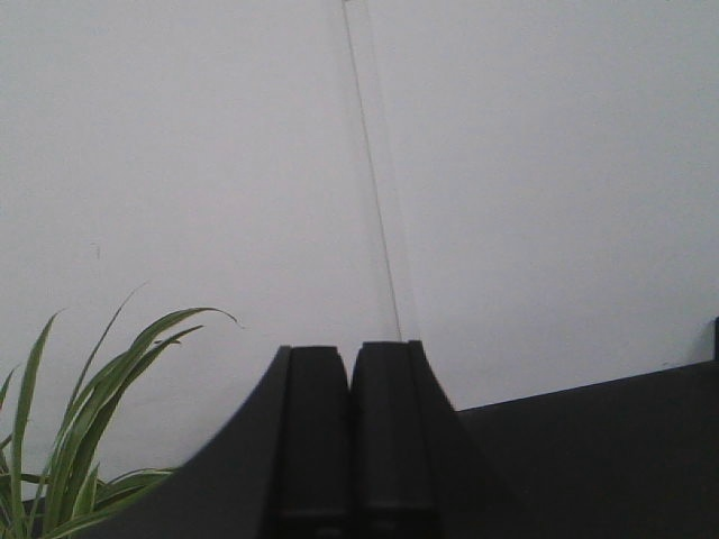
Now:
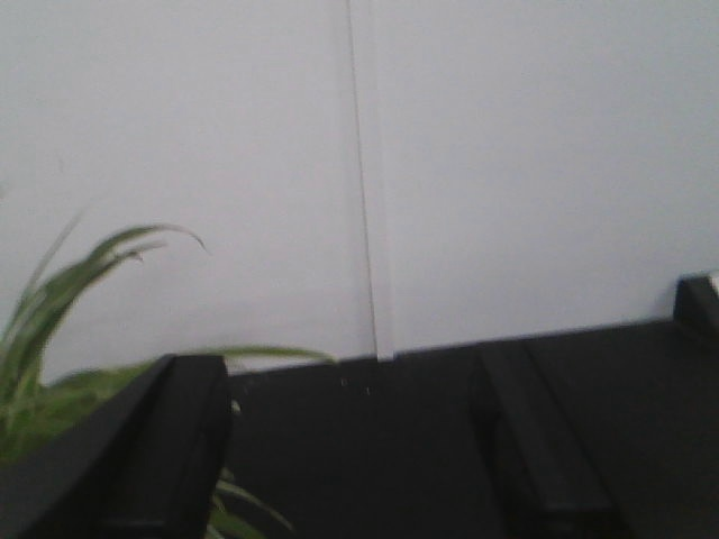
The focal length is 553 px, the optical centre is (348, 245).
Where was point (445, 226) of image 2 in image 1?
[471, 285]
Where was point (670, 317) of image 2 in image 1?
[712, 360]
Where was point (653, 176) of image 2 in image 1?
[676, 220]
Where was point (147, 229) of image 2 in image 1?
[185, 313]
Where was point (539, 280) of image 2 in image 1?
[573, 331]
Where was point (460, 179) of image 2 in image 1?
[481, 238]
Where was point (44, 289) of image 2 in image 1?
[92, 384]
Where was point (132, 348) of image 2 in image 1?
[174, 426]
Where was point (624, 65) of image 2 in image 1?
[632, 117]
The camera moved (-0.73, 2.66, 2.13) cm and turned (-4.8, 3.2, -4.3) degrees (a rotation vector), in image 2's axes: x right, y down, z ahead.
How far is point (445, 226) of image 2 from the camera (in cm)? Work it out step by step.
Match in image 1: (471, 285)
Lens distortion: small
Without the rotation = (471, 285) rotated by (4.8, -3.2, 4.3) degrees = (437, 246)
Disparity in y = 246 - 226 = 20 px
Pixels from centre = 246 - 245 = 1 px
Depth = (focal length * move down - pixels from centre * move ahead) / disparity = (553 * 2.66 - 1 * 2.13) / 20 = (1470.98 - 2.13) / 20 = 1468.85 / 20 = 73.4 cm
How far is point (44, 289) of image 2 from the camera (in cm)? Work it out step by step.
Match in image 1: (92, 384)
Lens distortion: small
Without the rotation = (92, 384) rotated by (4.8, -3.2, 4.3) degrees = (50, 318)
Disparity in y = 318 - 289 = 29 px
Pixels from centre = 318 - 245 = 73 px
Depth = (focal length * move down - pixels from centre * move ahead) / disparity = (553 * 2.66 - 73 * 2.13) / 29 = (1470.98 - 155.49) / 29 = 1315.49 / 29 = 45.4 cm
